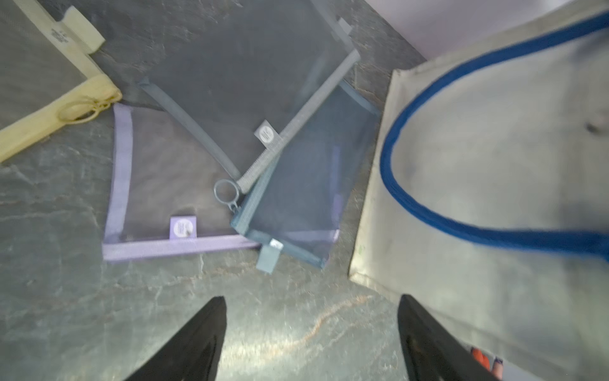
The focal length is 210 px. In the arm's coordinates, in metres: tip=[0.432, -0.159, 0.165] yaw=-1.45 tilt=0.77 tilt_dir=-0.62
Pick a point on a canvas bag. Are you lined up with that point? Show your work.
Canvas bag: pixel (478, 164)
Spot straight below the gripper: (229, 250)
Offset right in the image ~ 0.168 m
Offset up in the image ~ 0.075 m
Image right, in the arm's axes = (cos(yaw), sin(yaw)) = (cos(-1.45), sin(-1.45)) = (0.121, -0.993)
Image up, in the arm's axes = (-sin(yaw), cos(yaw)) = (0.993, 0.121)
Move = offset right * image right + offset up * image up = 0.168 * (0.121, -0.993) + 0.075 * (0.993, 0.121) = (0.095, -0.158) m
Goal = tip + move = (0.432, -0.159) + (0.095, -0.158) = (0.527, -0.317) m
Length of the move = sqrt(0.095**2 + (-0.158)**2) = 0.184 m
Lined up (within 0.02 m)? 0.184 >= 0.02, so no
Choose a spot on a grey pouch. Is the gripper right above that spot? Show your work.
Grey pouch: pixel (237, 76)
Spot straight below the gripper: (229, 250)
Offset right in the image ~ 0.002 m
Offset up in the image ~ 0.168 m
Image right, in the arm's axes = (cos(yaw), sin(yaw)) = (cos(-1.45), sin(-1.45)) = (0.121, -0.993)
Image up, in the arm's axes = (-sin(yaw), cos(yaw)) = (0.993, 0.121)
Move = offset right * image right + offset up * image up = 0.002 * (0.121, -0.993) + 0.168 * (0.993, 0.121) = (0.167, 0.018) m
Goal = tip + move = (0.432, -0.159) + (0.167, 0.018) = (0.599, -0.141) m
Length of the move = sqrt(0.167**2 + 0.018**2) = 0.168 m
Lined up (within 0.02 m)? 0.168 >= 0.02, so no
